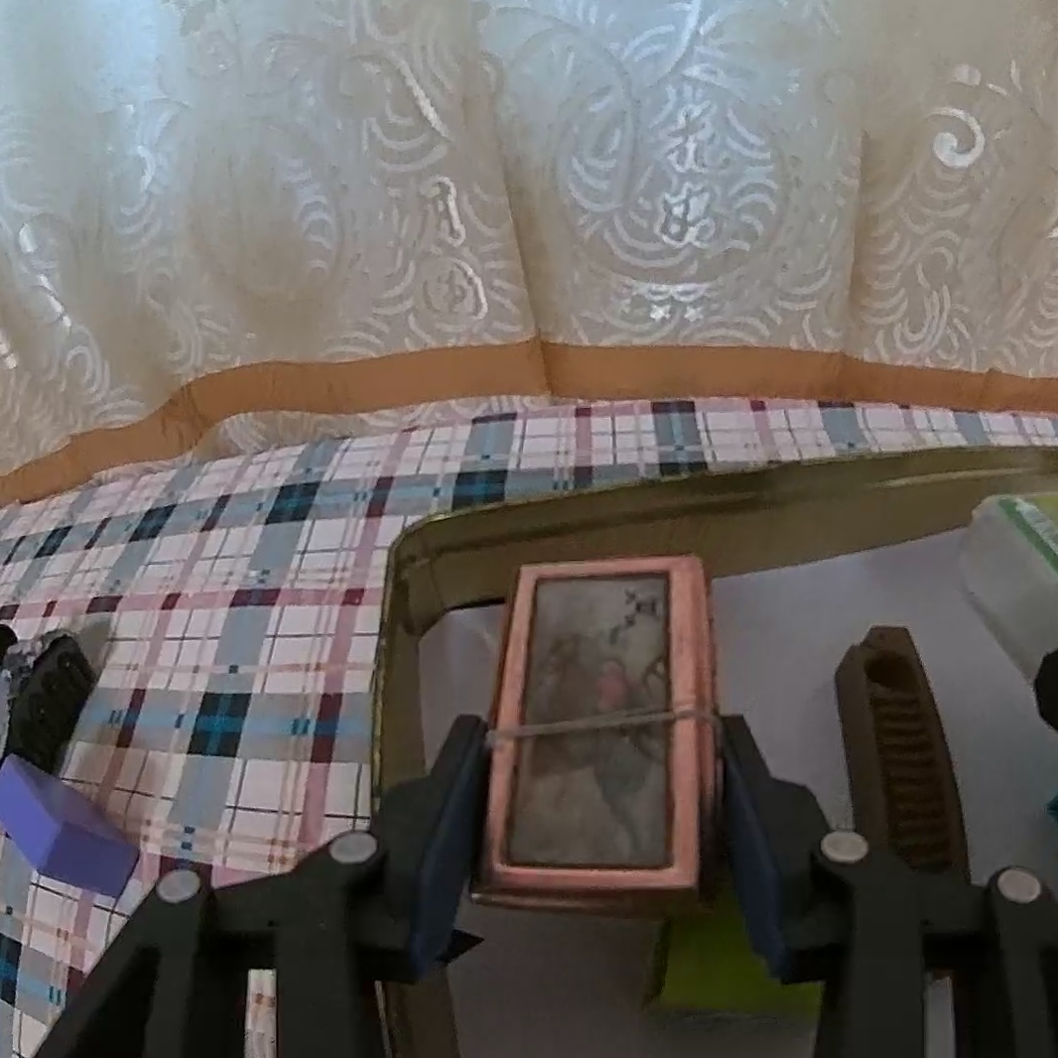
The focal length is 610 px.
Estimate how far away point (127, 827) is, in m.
0.139
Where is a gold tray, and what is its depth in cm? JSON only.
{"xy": [773, 516], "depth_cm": 18.5}
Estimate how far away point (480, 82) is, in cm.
17.0
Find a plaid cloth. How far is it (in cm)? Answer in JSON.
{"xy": [221, 740], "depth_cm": 16.5}
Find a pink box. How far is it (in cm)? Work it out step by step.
Location: (602, 753)
Opposite edges: (496, 720), (715, 742)
Size in pixels = sqrt((715 - 496)^2 + (742 - 720)^2) = 220 px
True size ≈ 4.0 cm
Distance = focal length * true size / size in pixels = 610 * 4.0 / 220 = 11.1 cm
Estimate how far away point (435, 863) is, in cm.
7.8
